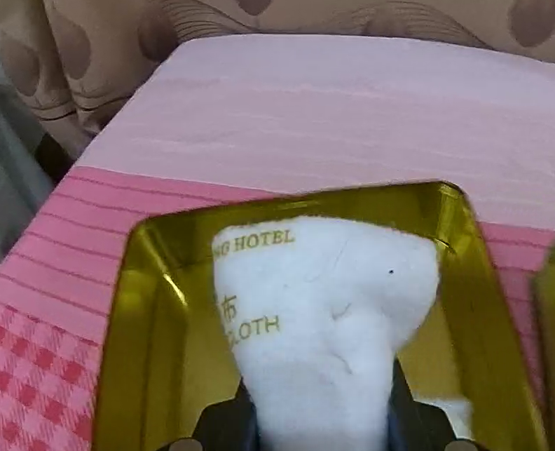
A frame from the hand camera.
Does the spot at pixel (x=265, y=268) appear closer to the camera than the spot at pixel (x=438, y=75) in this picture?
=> Yep
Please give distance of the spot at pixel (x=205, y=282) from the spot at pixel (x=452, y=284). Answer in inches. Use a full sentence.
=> Measured in 3D, the distance from the spot at pixel (x=205, y=282) to the spot at pixel (x=452, y=284) is 5.5 in.
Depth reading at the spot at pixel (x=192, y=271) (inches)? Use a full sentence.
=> The camera sees the spot at pixel (x=192, y=271) at a depth of 9.8 in.
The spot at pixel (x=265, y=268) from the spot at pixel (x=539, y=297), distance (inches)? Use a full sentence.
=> The straight-line distance between the spot at pixel (x=265, y=268) and the spot at pixel (x=539, y=297) is 6.5 in.
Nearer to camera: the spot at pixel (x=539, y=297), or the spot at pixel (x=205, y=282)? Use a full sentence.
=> The spot at pixel (x=539, y=297) and the spot at pixel (x=205, y=282) differ in depth, and the closer of them is the spot at pixel (x=539, y=297).
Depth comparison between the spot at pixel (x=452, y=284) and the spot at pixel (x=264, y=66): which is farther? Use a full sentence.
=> Seen from the camera, of the spot at pixel (x=452, y=284) and the spot at pixel (x=264, y=66) the further one is the spot at pixel (x=264, y=66).
